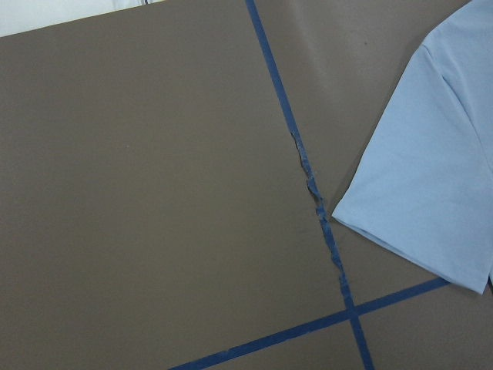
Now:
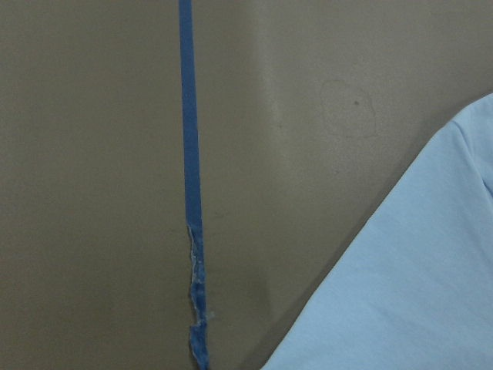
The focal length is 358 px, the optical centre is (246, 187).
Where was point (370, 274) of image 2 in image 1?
[389, 137]
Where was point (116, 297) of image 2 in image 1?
[266, 174]
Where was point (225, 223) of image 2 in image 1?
[310, 127]
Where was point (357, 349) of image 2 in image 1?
[389, 174]
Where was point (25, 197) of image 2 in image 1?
[200, 134]
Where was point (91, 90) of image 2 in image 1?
[212, 66]
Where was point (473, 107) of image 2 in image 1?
[432, 33]
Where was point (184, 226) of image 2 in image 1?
[289, 132]
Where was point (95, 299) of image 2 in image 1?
[256, 177]
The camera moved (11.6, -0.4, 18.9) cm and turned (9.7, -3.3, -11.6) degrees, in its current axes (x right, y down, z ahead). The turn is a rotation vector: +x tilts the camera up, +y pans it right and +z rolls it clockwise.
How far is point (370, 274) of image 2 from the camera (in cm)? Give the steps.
In image 1: (389, 137)
Lens distortion: small
Corrected for the turn = (389, 137) rotated by (-9.7, 3.3, 11.6) degrees = (414, 230)
Parallax in x = 414 - 370 = 44 px
Pixels from centre = 414 - 246 = 168 px
Depth = (focal length * move right - pixels from centre * move ahead) / parallax = (358 * 11.6 - 168 * 18.9) / 44 = (4152.8 - 3175.2) / 44 = 977.6 / 44 = 22.2 cm
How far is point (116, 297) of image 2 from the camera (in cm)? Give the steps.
In image 1: (266, 174)
Lens distortion: small
Corrected for the turn = (266, 174) rotated by (-9.7, 3.3, 11.6) degrees = (283, 241)
Parallax in x = 283 - 116 = 167 px
Pixels from centre = 283 - 246 = 37 px
Depth = (focal length * move right - pixels from centre * move ahead) / parallax = (358 * 11.6 - 37 * 18.9) / 167 = (4152.8 - 699.3) / 167 = 3453.5 / 167 = 20.7 cm
